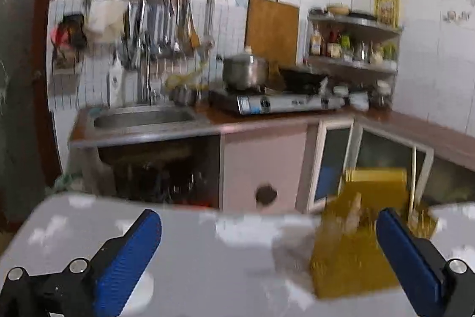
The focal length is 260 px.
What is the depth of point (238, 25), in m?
1.55
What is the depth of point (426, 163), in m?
1.21
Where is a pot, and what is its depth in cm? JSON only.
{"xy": [244, 72], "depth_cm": 126.9}
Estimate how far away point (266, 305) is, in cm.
29.4
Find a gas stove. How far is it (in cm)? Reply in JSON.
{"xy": [249, 102], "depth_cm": 118.0}
